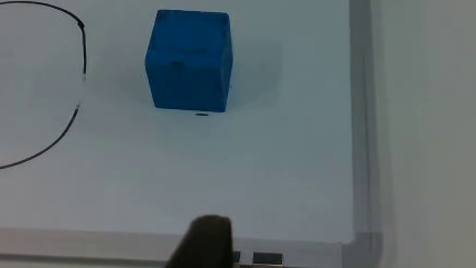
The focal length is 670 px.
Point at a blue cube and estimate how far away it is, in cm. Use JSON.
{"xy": [190, 51], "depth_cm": 42.9}
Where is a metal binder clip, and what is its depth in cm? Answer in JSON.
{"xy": [268, 266], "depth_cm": 38.8}
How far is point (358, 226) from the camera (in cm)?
40.4
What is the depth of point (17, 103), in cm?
47.5
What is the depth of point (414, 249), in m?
0.399
